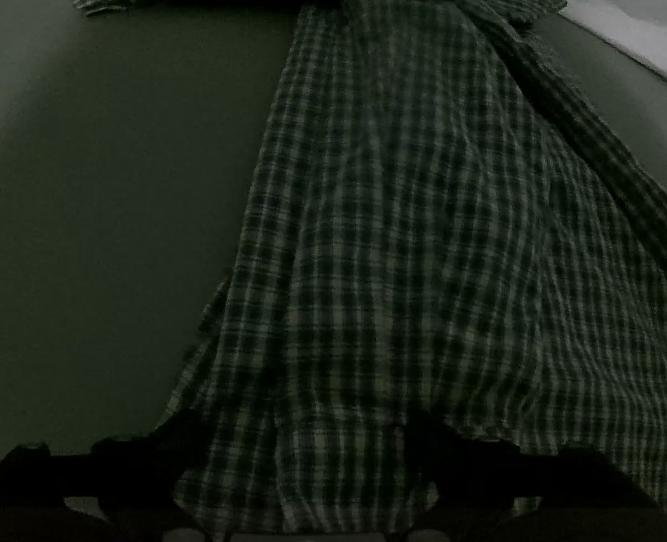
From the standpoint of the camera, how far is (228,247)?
0.20 meters

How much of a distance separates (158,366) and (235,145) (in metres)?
0.14

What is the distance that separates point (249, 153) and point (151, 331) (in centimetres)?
11.6

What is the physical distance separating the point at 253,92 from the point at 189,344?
17.3 cm

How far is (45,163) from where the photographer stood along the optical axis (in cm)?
21.0

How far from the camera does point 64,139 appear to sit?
22.0 cm

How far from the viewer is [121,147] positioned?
223 mm

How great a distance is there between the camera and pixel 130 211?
20.6 cm

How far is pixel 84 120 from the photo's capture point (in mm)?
228

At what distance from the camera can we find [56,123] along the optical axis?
22.4 centimetres

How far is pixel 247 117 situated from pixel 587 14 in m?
0.55

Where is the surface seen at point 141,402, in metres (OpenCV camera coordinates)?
(-0.086, 0.058, 0.165)

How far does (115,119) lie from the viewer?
0.760 ft

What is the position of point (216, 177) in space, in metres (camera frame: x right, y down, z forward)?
(-0.065, -0.053, 0.223)

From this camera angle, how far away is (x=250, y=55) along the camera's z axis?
278 millimetres

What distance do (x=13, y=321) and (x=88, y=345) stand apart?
0.05 m

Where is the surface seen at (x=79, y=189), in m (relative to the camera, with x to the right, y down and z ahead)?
(-0.146, -0.051, 0.207)
